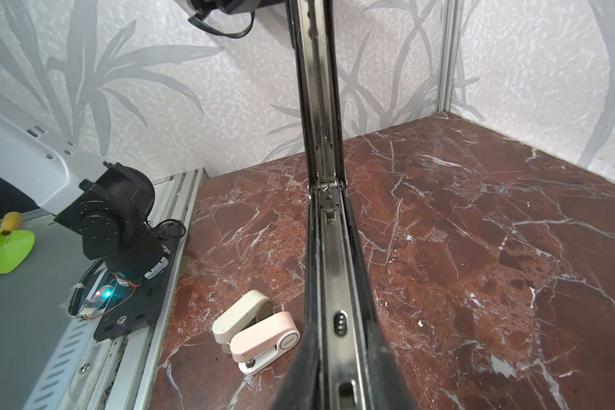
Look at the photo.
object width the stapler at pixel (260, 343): 43mm
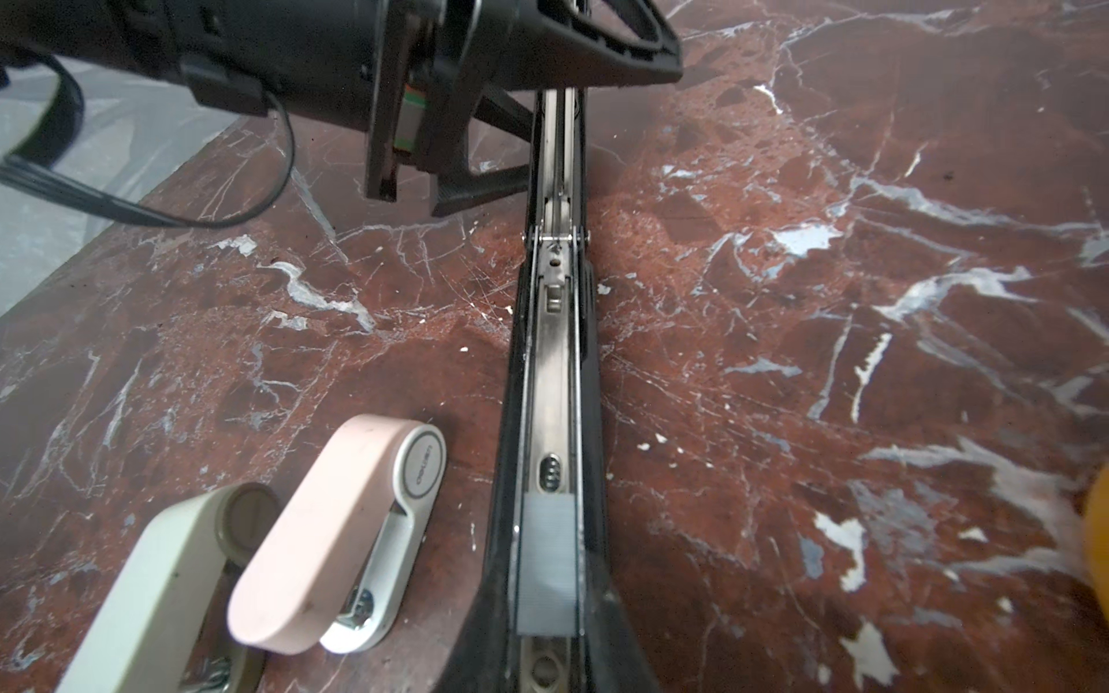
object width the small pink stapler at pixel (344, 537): 41mm
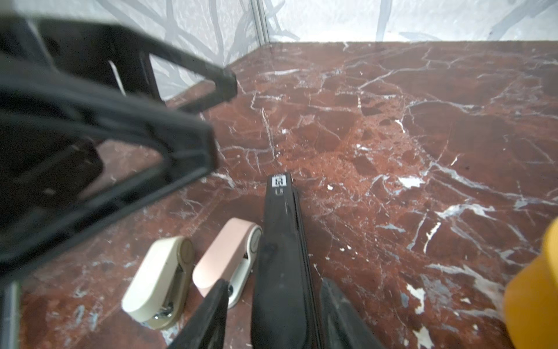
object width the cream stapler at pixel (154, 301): 43mm
